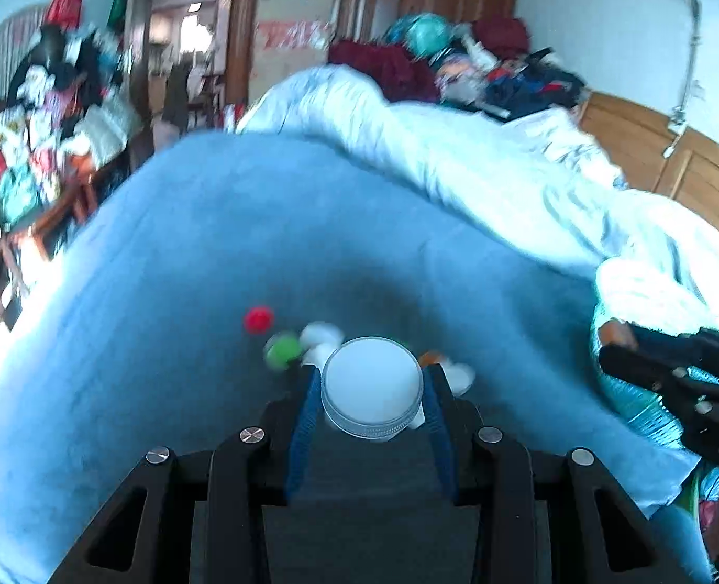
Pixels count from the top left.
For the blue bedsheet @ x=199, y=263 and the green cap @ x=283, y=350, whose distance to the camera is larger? the blue bedsheet
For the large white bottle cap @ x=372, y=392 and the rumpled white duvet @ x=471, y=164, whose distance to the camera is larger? the rumpled white duvet
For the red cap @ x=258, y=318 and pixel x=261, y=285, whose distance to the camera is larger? pixel x=261, y=285
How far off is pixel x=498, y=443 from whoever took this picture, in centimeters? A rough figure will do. roughly 7 centimeters
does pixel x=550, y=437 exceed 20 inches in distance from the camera nope
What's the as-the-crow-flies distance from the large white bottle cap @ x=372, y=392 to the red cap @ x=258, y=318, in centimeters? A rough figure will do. roughly 26 centimeters
